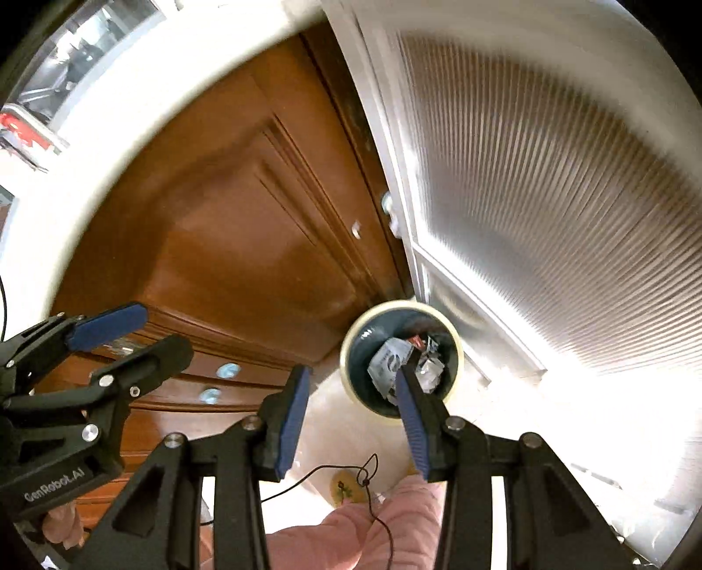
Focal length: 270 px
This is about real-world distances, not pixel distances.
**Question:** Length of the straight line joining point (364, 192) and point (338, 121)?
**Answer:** ~113 mm

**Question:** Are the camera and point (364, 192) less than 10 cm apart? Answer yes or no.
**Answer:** no

